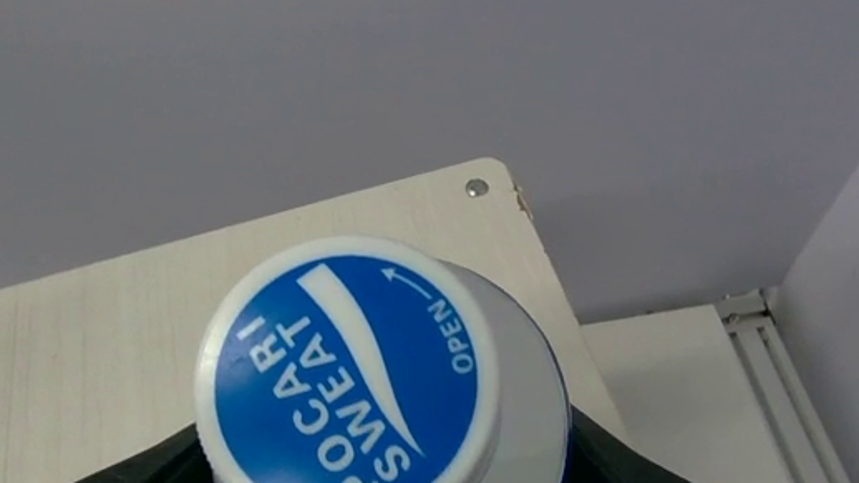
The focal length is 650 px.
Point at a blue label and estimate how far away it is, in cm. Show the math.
Position in the image: (347, 369)
Edge pixels: (252, 480), (440, 292)
Size in pixels = sqrt((440 - 252)^2 + (480 - 292)^2) = 266 px
True size ≈ 3.5 cm
Depth = focal length * true size / size in pixels = 650 * 3.5 / 266 = 8.6 cm
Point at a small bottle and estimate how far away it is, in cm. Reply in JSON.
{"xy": [380, 394], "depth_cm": 8.6}
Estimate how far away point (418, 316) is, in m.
0.090
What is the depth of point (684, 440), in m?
0.619
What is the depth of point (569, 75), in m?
0.425
